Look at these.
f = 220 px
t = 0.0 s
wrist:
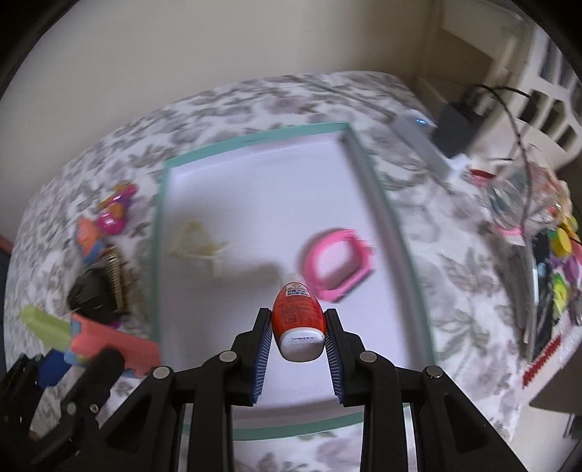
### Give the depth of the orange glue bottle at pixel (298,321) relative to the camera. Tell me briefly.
Looks like 0.100 m.

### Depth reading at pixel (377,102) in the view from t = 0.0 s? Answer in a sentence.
I'd estimate 0.287 m.

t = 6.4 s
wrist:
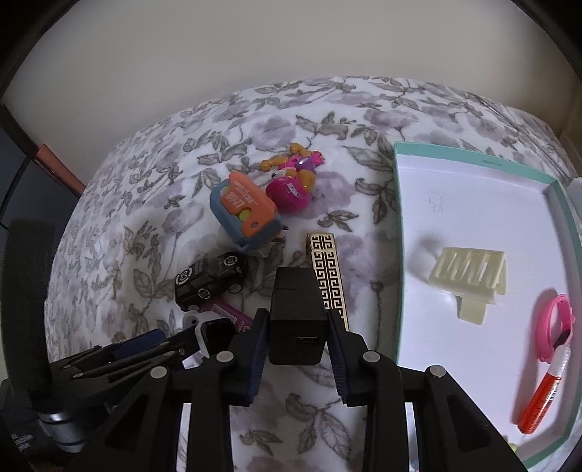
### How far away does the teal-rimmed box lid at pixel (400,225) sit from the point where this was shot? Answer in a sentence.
I'd estimate 0.145 m.

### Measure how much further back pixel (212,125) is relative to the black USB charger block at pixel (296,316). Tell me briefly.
Estimated 0.221 m.

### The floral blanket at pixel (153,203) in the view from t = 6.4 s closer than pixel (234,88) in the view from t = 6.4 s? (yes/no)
yes

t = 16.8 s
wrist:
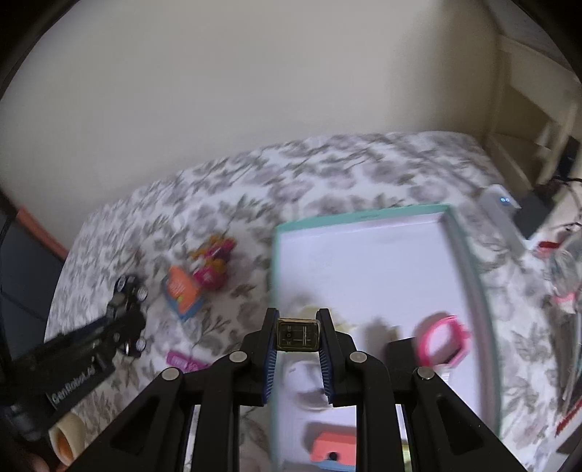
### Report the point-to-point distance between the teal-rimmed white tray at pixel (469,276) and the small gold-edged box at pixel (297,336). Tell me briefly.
Close to 0.221 m.

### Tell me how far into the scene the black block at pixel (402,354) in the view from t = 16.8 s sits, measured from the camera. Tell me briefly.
About 0.161 m.

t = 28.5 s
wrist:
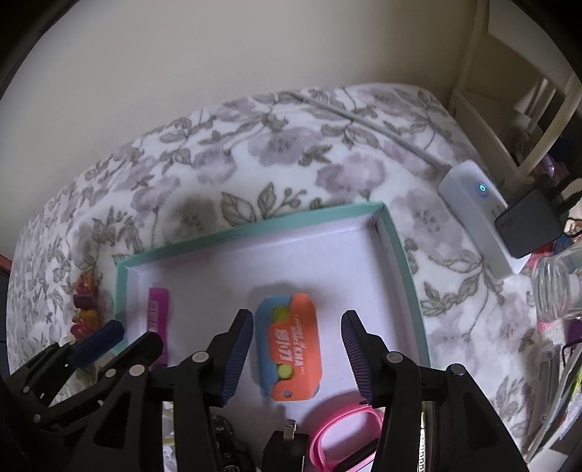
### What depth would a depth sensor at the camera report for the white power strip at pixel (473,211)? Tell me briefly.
Roughly 0.147 m.

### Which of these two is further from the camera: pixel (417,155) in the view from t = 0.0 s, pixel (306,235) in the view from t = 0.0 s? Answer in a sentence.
Pixel (417,155) in the view from t = 0.0 s is the more distant one.

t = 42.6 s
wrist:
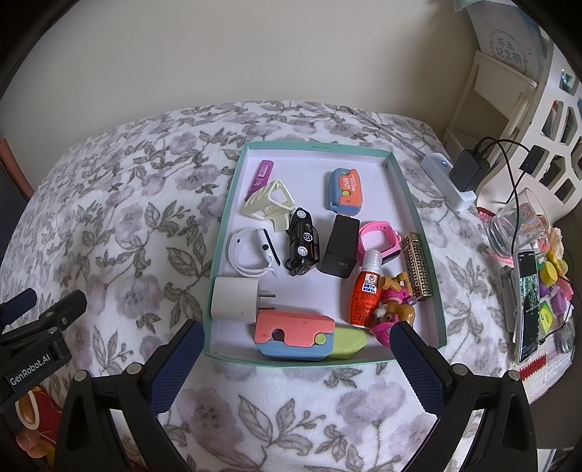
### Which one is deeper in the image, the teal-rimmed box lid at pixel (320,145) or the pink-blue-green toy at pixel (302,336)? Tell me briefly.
the teal-rimmed box lid

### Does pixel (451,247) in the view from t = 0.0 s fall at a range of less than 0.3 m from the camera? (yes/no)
yes

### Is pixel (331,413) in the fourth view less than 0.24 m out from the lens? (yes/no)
yes

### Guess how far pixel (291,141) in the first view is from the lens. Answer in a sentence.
It's about 0.244 m away.

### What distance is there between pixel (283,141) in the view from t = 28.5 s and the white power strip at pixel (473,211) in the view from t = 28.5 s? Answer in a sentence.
I get 0.199 m.

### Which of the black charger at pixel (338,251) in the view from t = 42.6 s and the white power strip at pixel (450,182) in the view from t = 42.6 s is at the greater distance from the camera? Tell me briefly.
Probably the white power strip.

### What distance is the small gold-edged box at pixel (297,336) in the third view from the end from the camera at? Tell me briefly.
Roughly 0.108 m.

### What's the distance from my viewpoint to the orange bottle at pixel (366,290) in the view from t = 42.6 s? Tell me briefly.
0.197 m.

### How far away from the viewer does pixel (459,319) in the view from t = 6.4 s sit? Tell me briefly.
Somewhere near 0.128 m.

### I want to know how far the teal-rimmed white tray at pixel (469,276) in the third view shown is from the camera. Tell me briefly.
Maybe 0.200 m.

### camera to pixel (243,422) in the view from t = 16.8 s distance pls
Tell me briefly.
Around 0.191 m.

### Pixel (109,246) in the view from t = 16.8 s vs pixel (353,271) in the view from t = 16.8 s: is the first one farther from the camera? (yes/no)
yes

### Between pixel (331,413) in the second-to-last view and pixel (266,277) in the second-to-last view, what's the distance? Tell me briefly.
About 0.113 m, straight-line.

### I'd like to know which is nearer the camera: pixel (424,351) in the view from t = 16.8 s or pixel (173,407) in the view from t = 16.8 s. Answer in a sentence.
Pixel (173,407) in the view from t = 16.8 s is closer.

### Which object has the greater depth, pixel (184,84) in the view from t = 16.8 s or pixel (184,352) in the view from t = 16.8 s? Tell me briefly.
Pixel (184,84) in the view from t = 16.8 s, by depth.

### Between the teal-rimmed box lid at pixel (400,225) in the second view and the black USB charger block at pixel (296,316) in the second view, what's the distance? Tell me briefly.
Somewhere around 0.098 m.

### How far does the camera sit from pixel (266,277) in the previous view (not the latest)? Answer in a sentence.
The camera is 0.167 m from pixel (266,277) in the previous view (not the latest).

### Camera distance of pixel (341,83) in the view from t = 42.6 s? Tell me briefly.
Estimated at 0.407 m.

